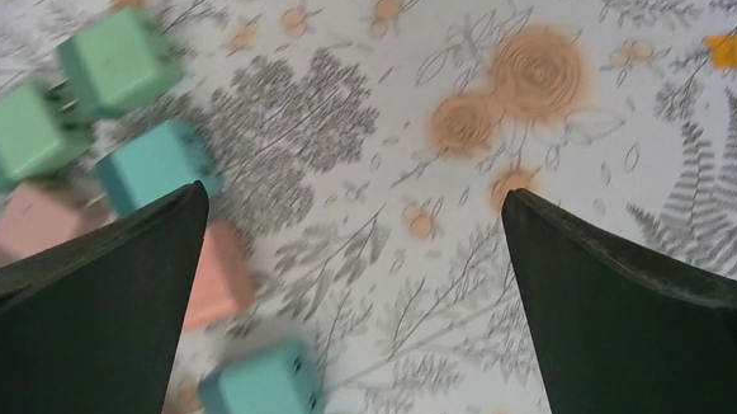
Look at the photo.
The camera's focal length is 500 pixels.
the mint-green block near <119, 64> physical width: 0.049 m.
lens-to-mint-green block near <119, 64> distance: 0.236 m.
